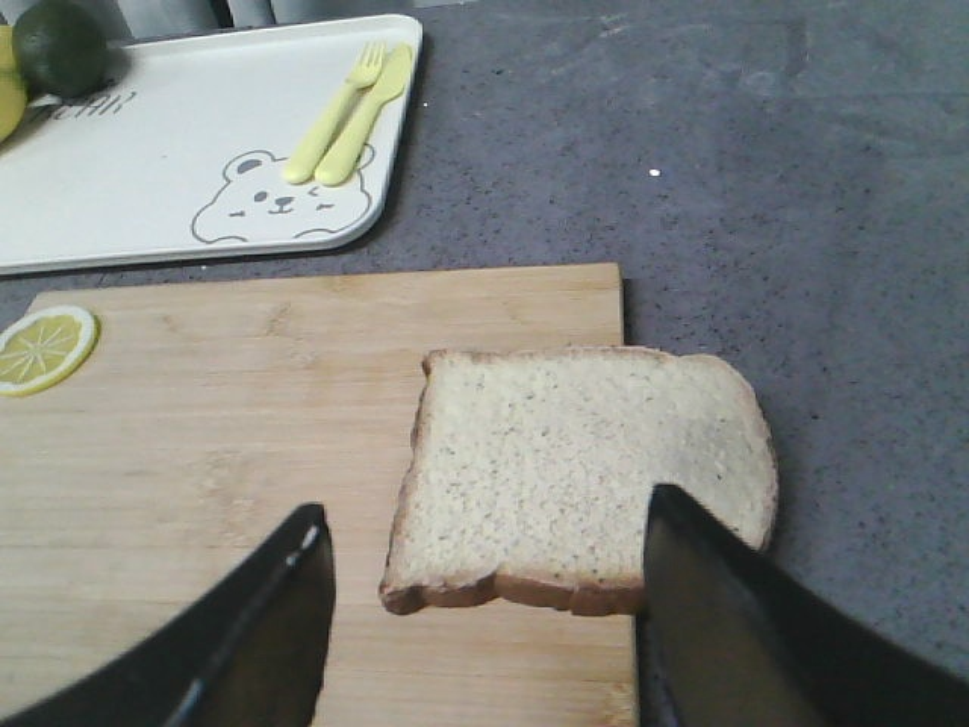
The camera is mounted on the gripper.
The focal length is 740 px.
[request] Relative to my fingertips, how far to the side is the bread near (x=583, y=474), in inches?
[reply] Estimate: 1.4 inches to the right.
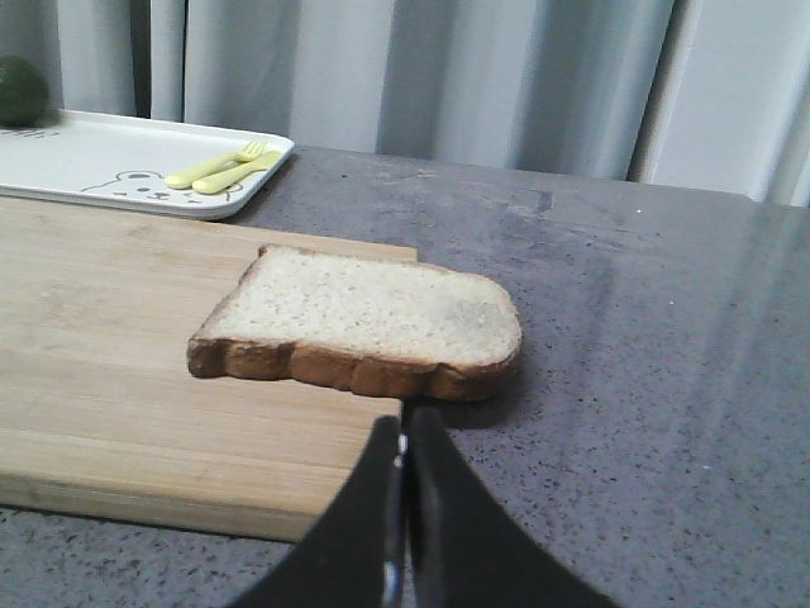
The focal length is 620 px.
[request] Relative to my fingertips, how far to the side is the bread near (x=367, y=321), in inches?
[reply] Estimate: 0.8 inches to the left.
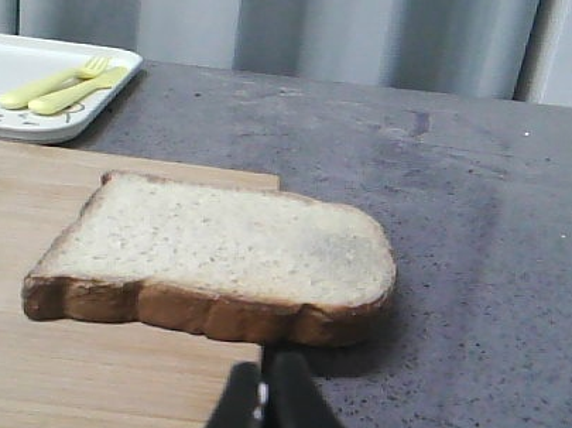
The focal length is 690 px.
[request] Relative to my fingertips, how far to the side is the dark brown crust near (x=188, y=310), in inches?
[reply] Estimate: 1.2 inches to the left.
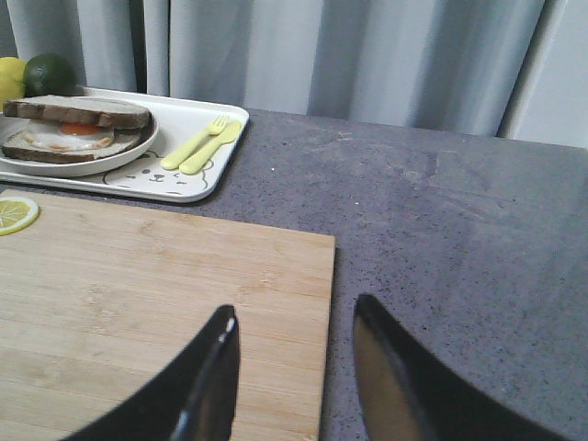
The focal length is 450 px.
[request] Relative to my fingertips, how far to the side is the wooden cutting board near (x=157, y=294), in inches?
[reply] Estimate: 4.2 inches to the left.
